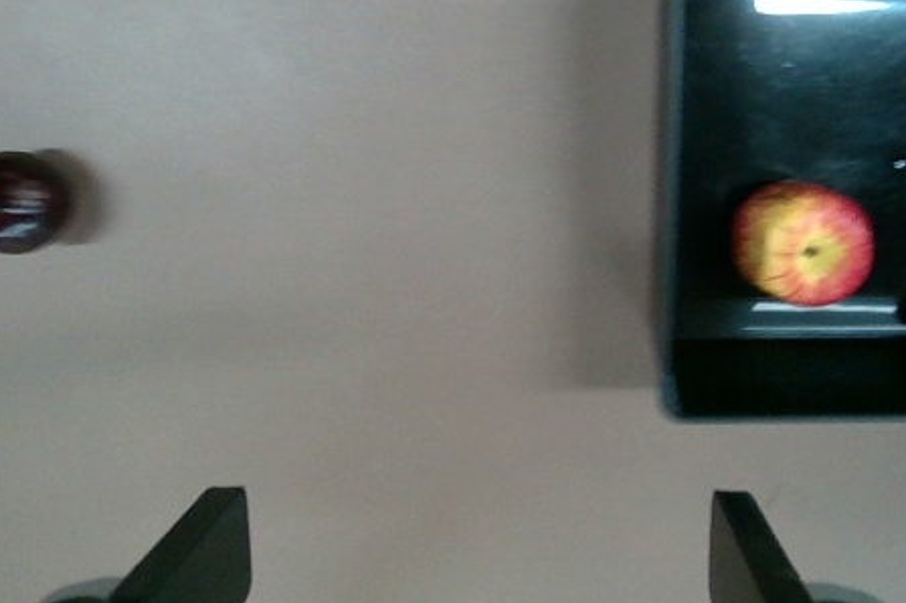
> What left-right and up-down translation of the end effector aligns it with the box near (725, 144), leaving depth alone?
Right 13.0cm and up 9.0cm.
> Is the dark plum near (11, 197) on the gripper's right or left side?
Left.
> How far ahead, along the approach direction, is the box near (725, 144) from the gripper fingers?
Approx. 32.5cm.
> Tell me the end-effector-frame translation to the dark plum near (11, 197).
Left 28.5cm, up 5.9cm and forward 28.4cm.
